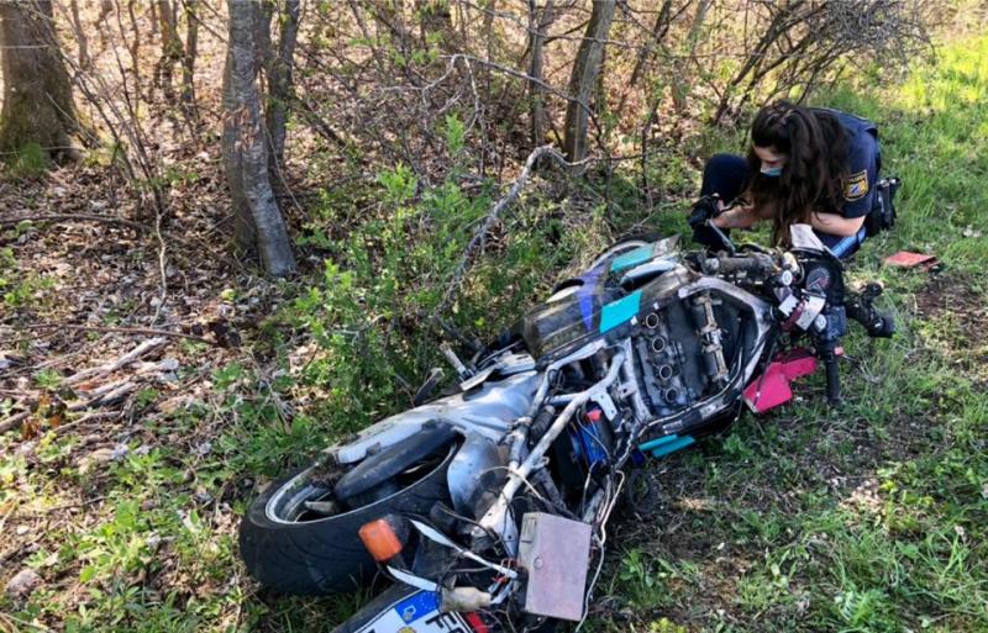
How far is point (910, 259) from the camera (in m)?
4.72
